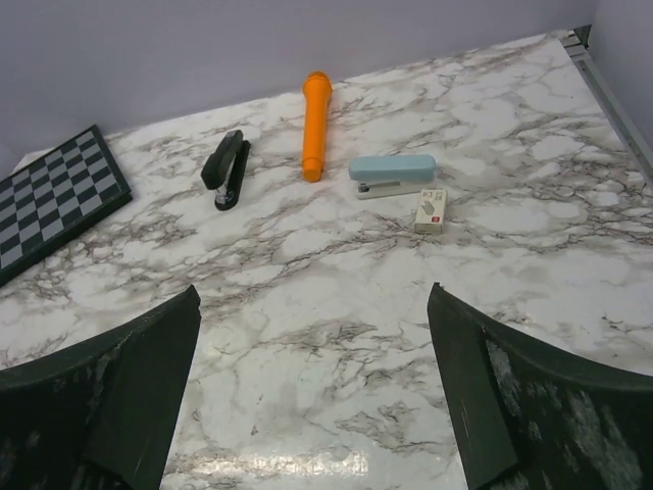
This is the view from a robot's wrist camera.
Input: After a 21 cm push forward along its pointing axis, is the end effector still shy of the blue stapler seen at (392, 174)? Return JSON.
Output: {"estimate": true}
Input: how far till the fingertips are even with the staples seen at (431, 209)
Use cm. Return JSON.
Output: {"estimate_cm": 24.9}
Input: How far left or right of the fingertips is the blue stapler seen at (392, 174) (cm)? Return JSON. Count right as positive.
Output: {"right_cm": 8.5}
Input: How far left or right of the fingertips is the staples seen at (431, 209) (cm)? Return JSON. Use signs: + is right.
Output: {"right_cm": 12.6}
